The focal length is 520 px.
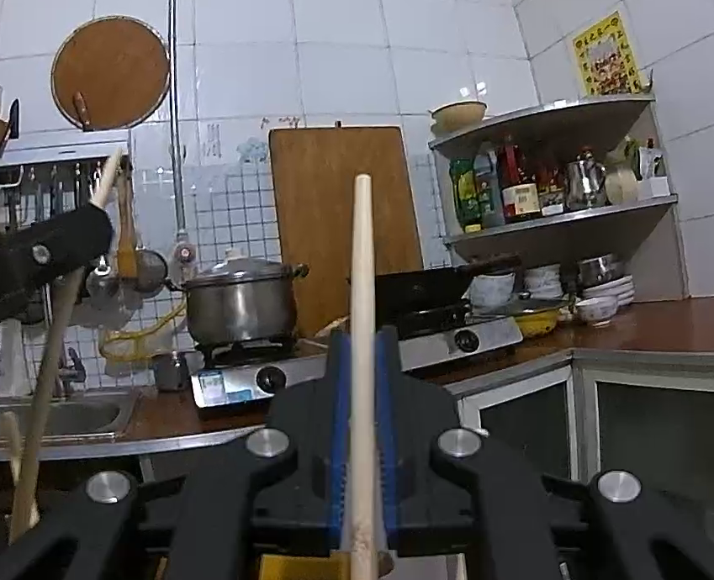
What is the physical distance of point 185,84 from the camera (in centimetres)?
137.1

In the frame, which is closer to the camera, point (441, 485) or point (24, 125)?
point (441, 485)

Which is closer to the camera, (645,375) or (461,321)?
(645,375)

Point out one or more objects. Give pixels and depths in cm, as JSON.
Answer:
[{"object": "yellow poster", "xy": [607, 55], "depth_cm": 145.3}]

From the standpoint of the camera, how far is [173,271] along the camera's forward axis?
1.327m

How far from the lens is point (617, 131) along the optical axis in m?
1.426

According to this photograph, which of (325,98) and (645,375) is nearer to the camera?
(645,375)

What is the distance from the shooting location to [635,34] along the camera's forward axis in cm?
132.0

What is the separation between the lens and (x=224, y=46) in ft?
4.639

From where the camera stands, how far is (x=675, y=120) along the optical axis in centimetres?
126.7

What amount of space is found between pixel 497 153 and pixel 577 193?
0.285 m

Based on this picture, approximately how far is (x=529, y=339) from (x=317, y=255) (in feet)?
2.063

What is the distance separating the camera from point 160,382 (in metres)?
1.264

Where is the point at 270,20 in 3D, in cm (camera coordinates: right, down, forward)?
(-27.9, -84.4, 146.6)

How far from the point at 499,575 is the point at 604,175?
1.510 metres

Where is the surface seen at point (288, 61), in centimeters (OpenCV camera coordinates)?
(-21.4, -70.2, 148.7)

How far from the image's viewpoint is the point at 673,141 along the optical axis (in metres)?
1.296

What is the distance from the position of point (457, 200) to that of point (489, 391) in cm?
78.7
